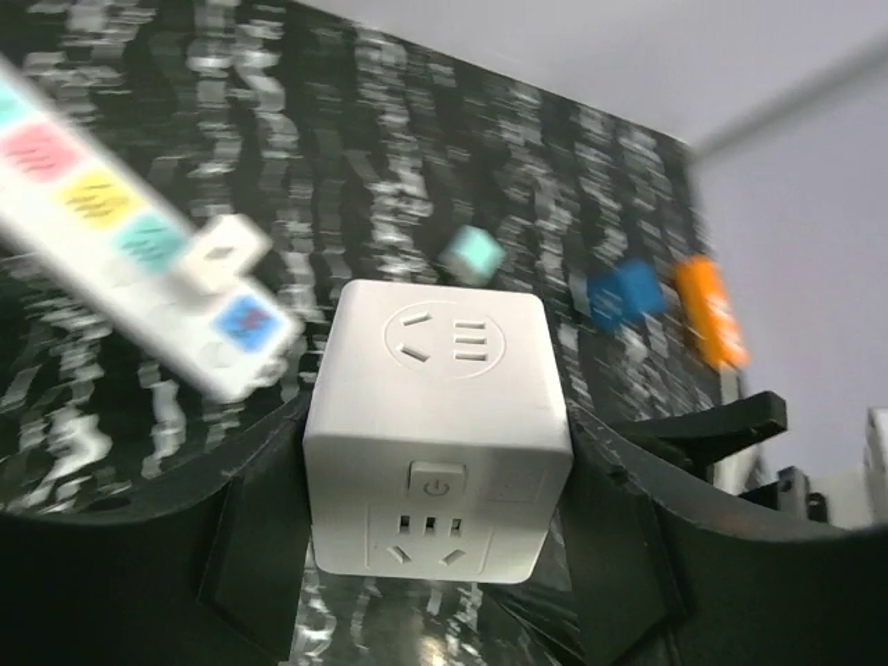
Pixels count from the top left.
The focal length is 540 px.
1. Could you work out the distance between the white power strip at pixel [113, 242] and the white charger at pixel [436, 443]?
It's about 34.1 centimetres.
